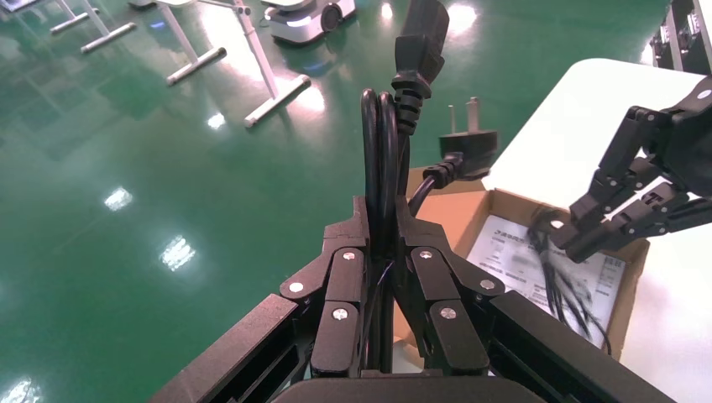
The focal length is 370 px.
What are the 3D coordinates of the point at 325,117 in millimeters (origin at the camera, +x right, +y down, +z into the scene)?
(-166, -466, 1917)

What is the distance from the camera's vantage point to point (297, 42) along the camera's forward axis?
2414mm

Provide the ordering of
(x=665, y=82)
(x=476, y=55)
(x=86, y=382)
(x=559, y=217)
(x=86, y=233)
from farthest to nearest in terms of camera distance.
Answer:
(x=476, y=55), (x=86, y=233), (x=86, y=382), (x=665, y=82), (x=559, y=217)

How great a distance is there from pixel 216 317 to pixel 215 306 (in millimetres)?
43

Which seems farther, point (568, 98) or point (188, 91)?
point (188, 91)

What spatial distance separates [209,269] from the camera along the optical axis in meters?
1.459

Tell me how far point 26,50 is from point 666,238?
412.5 cm

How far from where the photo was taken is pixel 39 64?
274.7 cm

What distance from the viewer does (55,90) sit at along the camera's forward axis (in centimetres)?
248.4

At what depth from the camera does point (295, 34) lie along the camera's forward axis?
93.69 inches

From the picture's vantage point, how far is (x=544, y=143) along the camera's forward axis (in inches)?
22.75

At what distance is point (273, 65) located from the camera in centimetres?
227.7

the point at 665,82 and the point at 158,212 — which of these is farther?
the point at 158,212

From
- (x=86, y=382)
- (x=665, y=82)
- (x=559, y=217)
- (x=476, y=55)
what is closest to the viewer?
(x=559, y=217)

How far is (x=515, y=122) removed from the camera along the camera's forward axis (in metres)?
1.708

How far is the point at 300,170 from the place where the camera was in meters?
1.708

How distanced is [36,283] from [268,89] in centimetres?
144.3

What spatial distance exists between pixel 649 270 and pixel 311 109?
1755mm

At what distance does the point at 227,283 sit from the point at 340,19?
77.21 inches

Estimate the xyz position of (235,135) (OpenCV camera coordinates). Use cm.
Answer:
(-63.8, -37.0, 191.7)

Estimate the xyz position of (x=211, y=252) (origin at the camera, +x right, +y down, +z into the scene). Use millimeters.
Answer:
(-602, 192, 1504)

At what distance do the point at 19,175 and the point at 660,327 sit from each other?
2704 mm

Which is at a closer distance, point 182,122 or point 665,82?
point 665,82
